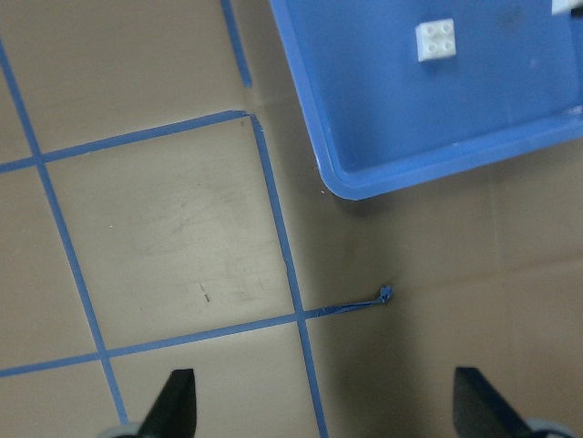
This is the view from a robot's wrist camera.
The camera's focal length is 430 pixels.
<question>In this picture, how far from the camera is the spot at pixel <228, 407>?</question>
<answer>0.52 meters.</answer>
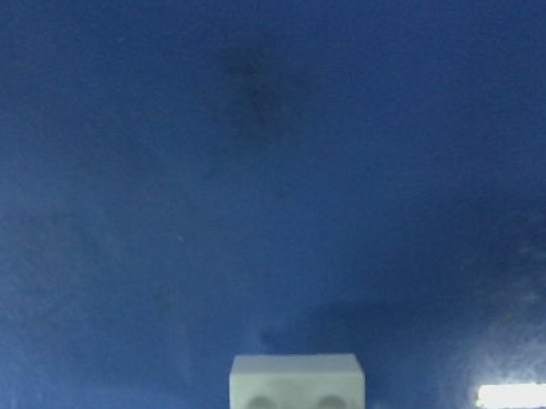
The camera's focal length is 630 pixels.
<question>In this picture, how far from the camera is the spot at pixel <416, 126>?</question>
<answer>0.16 meters.</answer>
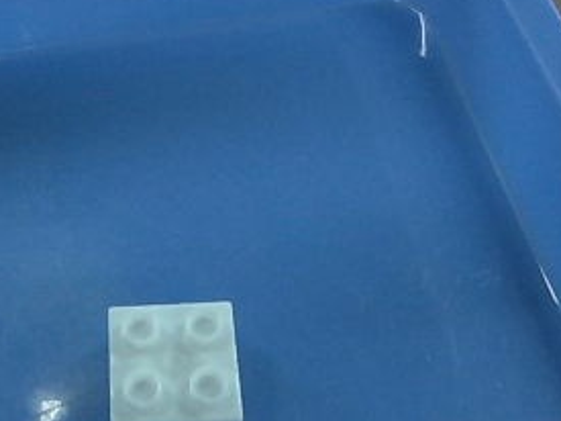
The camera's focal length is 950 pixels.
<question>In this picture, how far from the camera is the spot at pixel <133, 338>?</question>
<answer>0.23 meters.</answer>
